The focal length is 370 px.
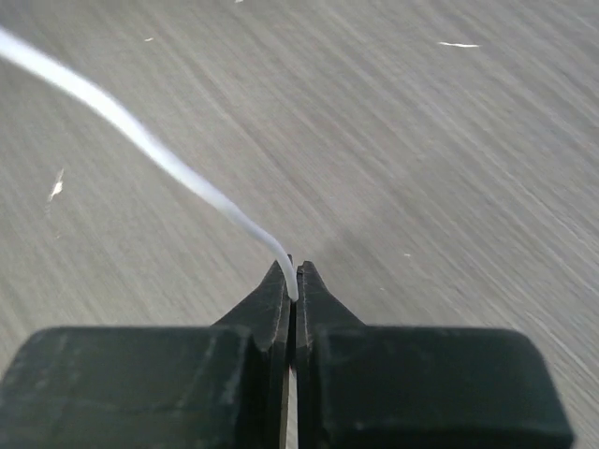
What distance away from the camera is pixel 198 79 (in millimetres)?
258

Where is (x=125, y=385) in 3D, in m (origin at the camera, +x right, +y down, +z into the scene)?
(-0.015, 0.014, 0.031)

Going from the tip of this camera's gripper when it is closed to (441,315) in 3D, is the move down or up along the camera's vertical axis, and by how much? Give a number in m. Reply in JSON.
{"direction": "down", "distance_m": 0.035}

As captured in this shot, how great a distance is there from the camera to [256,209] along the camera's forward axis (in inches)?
9.28

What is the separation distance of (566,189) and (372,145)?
119 mm

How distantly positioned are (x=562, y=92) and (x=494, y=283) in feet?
0.429

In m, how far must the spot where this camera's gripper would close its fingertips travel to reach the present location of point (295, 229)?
0.082

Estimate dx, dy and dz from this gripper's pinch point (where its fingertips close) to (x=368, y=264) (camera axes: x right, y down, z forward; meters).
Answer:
(0.043, 0.006, 0.072)

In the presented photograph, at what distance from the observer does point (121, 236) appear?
0.242 m

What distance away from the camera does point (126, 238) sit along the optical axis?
0.791 feet

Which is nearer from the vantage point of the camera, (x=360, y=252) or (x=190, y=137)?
(x=360, y=252)

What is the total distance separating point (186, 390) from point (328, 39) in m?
0.266

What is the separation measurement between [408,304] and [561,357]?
0.087 meters

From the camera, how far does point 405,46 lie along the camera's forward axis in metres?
0.247

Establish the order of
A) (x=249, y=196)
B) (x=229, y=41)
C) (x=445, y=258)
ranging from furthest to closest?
(x=229, y=41), (x=249, y=196), (x=445, y=258)

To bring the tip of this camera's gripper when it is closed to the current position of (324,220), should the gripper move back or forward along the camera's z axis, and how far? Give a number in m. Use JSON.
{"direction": "forward", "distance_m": 0.080}

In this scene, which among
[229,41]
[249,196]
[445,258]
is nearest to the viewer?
[445,258]

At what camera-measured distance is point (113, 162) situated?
0.829ft

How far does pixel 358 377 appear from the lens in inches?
1.26

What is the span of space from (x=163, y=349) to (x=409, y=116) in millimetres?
234

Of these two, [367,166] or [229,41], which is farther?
[229,41]

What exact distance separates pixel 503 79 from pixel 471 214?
0.093 m

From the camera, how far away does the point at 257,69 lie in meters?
0.255

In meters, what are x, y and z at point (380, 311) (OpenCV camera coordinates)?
(0.047, 0.052, 0.216)

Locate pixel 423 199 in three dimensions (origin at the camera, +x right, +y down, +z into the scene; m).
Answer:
(0.076, -0.015, 0.226)

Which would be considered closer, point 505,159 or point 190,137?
point 505,159

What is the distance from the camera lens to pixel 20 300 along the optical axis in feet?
0.788
